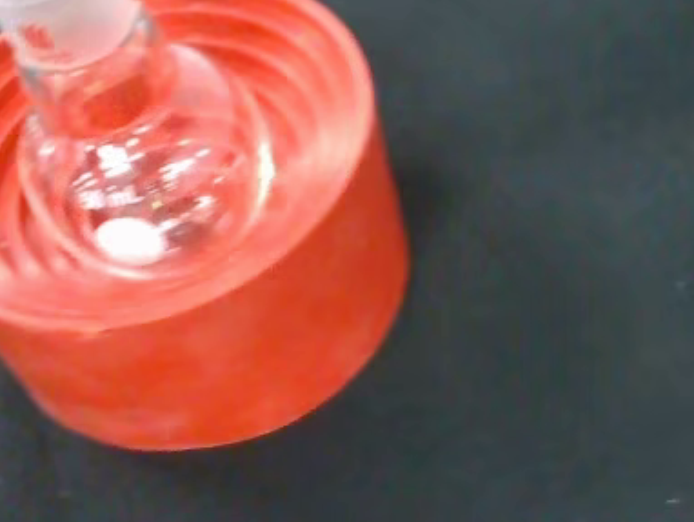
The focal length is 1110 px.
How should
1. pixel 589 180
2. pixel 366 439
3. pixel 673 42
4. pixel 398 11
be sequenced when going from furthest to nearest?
pixel 398 11 > pixel 673 42 > pixel 589 180 > pixel 366 439

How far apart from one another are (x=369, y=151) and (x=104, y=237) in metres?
0.05

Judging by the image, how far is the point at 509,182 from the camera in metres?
0.26

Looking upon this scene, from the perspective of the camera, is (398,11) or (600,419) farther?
(398,11)

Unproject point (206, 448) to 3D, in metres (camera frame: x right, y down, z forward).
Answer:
(-0.029, 0.039, 0.233)

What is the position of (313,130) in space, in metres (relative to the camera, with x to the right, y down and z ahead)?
(-0.007, -0.027, 0.227)

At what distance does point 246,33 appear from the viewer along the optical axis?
0.794 feet

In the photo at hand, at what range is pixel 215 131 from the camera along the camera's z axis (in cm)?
21.7

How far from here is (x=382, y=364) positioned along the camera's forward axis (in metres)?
0.24

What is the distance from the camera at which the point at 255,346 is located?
0.21 metres

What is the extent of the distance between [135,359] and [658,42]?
16.0cm

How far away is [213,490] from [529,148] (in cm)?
11.0

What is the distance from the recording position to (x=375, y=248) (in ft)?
0.73

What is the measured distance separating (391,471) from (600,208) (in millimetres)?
80

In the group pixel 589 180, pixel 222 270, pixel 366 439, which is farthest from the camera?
pixel 589 180

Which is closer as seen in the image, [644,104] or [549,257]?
[549,257]

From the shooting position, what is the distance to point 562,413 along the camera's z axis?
0.732 feet

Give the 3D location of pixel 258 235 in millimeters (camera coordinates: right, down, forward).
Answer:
(-17, -5, 221)

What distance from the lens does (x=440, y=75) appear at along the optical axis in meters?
0.29

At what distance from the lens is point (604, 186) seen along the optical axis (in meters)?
0.26

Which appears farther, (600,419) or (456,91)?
(456,91)

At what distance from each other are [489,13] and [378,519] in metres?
0.15

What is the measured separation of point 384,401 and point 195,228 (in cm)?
5.4
